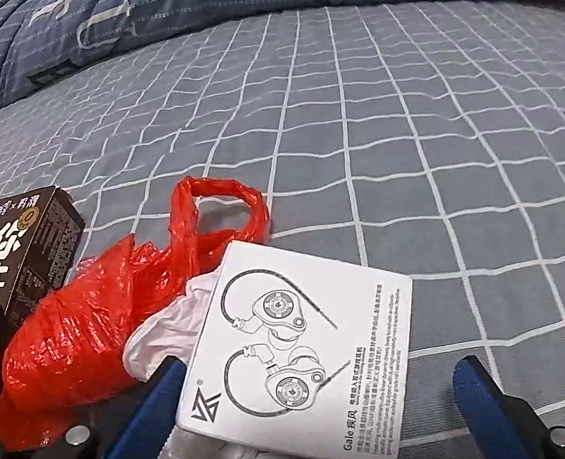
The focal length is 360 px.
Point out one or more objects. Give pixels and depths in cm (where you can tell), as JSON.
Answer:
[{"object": "white earphone box", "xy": [304, 352], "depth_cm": 10.9}, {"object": "red bag", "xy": [93, 328], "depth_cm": 13.0}, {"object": "cookie box", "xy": [7, 271]}]

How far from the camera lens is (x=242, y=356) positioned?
0.353 feet

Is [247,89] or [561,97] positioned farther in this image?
[247,89]

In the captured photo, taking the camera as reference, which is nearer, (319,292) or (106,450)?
(106,450)

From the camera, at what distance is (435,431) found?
0.12 metres

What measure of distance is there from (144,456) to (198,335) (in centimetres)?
4.5

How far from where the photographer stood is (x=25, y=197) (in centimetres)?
22.1

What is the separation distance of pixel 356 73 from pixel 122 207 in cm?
25.3

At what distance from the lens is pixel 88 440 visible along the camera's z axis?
65 millimetres

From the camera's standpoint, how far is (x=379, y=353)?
0.11m

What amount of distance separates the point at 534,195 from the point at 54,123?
622 millimetres

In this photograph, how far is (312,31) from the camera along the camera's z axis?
468 mm

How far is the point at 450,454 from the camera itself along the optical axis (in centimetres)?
10.7

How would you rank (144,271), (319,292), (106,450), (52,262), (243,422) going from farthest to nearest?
(52,262)
(144,271)
(319,292)
(243,422)
(106,450)

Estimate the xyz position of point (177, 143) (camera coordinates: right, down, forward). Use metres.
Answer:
(-0.093, -0.076, 0.301)

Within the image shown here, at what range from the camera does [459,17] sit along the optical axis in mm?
439

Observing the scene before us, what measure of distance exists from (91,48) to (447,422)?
0.82m

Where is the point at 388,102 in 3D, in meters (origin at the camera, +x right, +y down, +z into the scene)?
(0.086, -0.109, 0.279)
